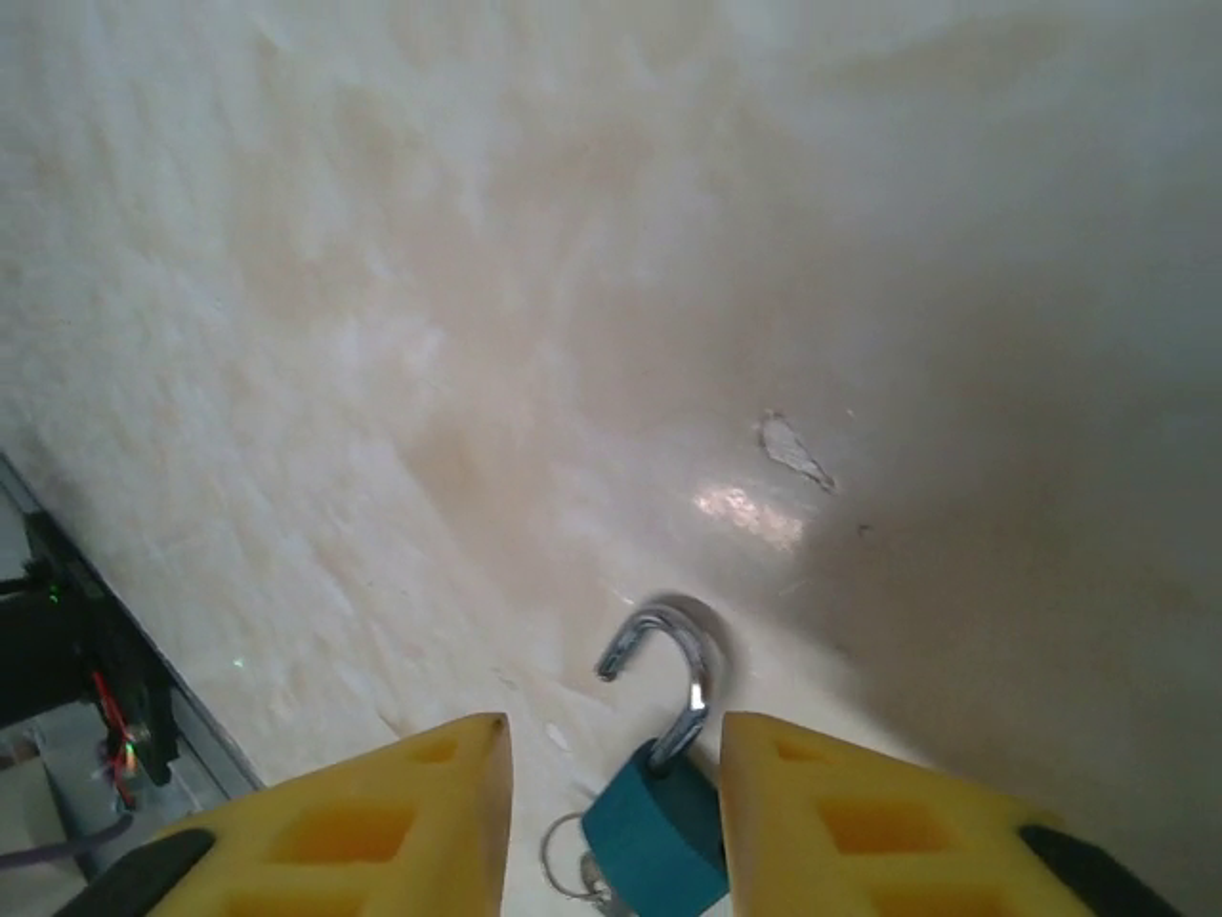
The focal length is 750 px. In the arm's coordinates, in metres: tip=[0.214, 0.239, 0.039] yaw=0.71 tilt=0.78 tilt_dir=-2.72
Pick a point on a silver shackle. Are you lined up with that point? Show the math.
Silver shackle: at (699, 679)
Going straight down, the gripper lands at: (737, 670)
Gap right in the picture ~ -0.005 m
Gap up in the picture ~ -0.003 m
Picture right, in the arm's axes = (cos(yaw), sin(yaw)) = (cos(0.71), sin(0.71)) = (0.758, 0.652)
Picture up, in the arm's axes = (-sin(yaw), cos(yaw)) = (-0.652, 0.758)
Move = gap right * picture right + gap up * picture up = -0.005 * (0.758, 0.652) + (-0.003) * (-0.652, 0.758) = (-0.002, -0.006) m
New position = tip + move = (0.214, 0.239) + (-0.002, -0.006) = (0.212, 0.233) m
Distance to move = sqrt((-0.002)**2 + (-0.006)**2) = 0.006 m
Lined up (within 0.02 m)? 0.006 < 0.02, so yes
